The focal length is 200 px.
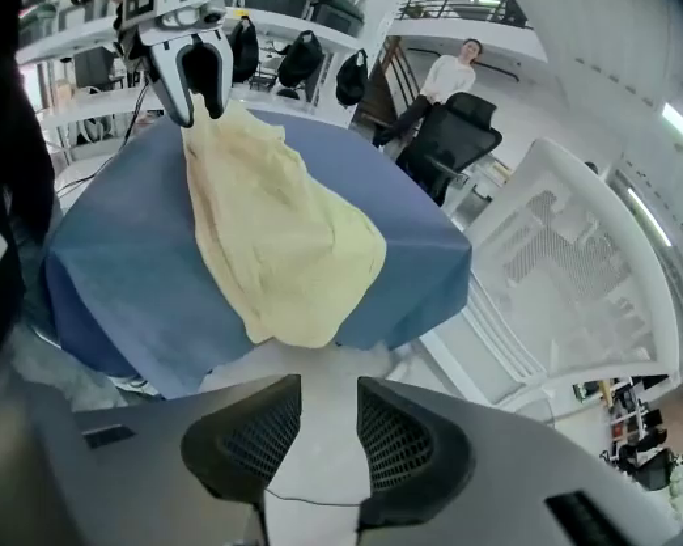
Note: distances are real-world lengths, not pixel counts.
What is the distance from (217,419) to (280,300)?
0.566 feet

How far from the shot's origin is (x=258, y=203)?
211 millimetres

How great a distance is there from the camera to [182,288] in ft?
0.562

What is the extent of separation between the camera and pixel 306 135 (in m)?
0.464

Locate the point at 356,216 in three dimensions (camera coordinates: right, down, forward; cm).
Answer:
(1.9, -6.9, 24.0)

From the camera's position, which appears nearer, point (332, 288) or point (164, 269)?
point (164, 269)

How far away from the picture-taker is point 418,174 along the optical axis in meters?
1.241

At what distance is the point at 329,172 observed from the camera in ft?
1.141

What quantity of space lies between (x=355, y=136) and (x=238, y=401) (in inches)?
30.60

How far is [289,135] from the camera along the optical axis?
0.424 metres

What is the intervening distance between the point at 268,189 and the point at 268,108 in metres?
0.880

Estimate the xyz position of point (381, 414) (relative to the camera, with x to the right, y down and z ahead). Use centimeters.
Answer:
(1.8, 5.9, 7.2)

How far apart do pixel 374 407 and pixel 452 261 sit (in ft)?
1.166

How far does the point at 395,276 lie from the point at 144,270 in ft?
1.086

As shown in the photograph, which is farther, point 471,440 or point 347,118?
point 347,118

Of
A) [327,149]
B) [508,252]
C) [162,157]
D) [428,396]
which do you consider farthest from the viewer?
[327,149]

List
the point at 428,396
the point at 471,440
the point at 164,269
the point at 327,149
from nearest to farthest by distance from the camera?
the point at 471,440 < the point at 428,396 < the point at 164,269 < the point at 327,149

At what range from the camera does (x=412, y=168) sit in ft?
4.121

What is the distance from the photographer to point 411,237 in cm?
30.0

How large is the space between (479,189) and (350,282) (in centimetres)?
421.1

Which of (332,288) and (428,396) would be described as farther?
(332,288)

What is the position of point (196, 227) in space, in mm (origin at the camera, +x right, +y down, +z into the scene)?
(-139, -46, 162)

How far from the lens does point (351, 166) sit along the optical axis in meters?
0.402
